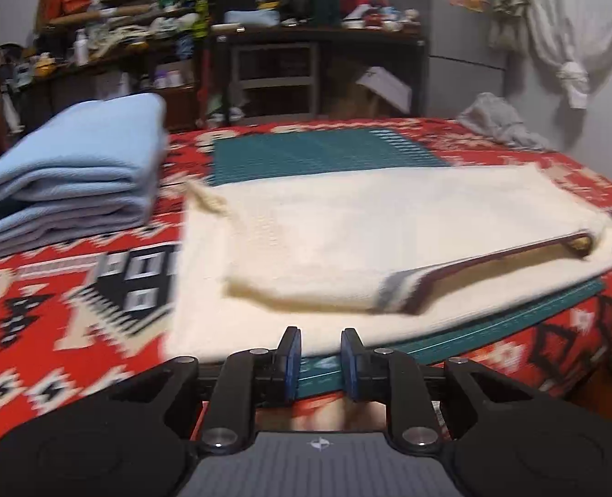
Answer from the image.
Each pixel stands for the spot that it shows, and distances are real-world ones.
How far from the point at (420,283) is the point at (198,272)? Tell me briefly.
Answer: Approximately 0.14 m.
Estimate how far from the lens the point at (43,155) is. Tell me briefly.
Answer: I'd say 0.23 m.
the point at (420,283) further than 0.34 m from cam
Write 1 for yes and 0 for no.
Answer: 0
